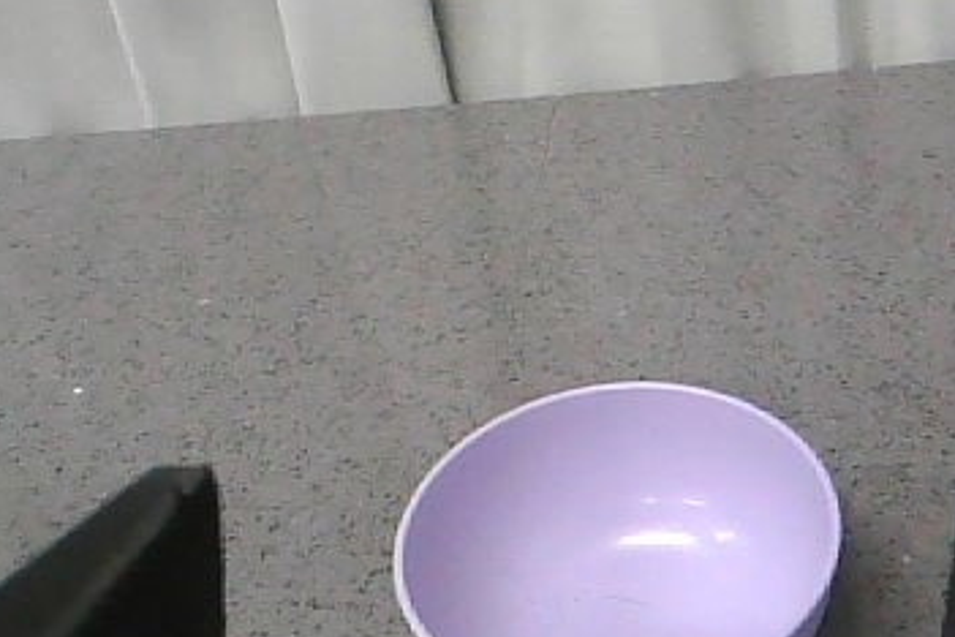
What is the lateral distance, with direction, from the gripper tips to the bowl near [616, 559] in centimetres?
right by 1.0 cm
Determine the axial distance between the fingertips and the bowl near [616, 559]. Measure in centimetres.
28.0 cm
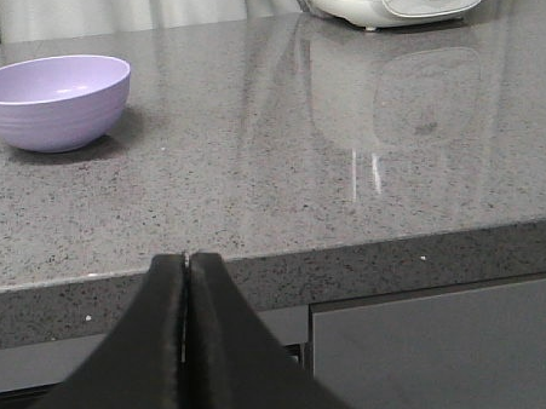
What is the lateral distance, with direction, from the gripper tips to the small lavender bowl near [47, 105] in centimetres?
left by 10.1 cm
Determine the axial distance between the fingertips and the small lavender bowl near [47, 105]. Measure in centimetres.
32.6 cm
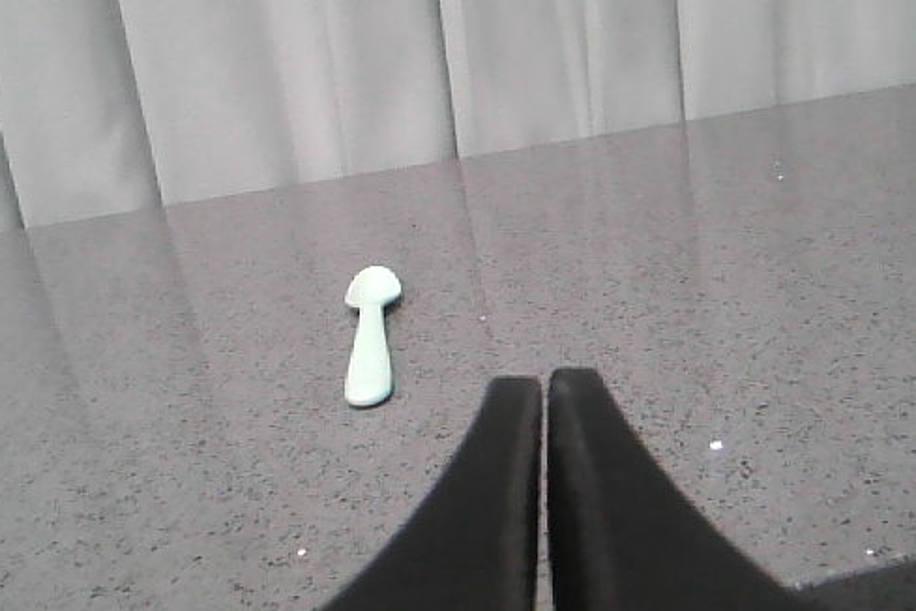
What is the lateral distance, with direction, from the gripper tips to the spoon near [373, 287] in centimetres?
left by 9.2 cm
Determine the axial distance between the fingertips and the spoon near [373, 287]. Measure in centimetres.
39.6 cm
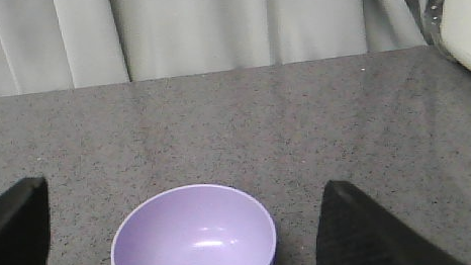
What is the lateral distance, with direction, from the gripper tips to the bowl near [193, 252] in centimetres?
right by 0.8 cm
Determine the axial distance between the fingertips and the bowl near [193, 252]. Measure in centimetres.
26.5 cm
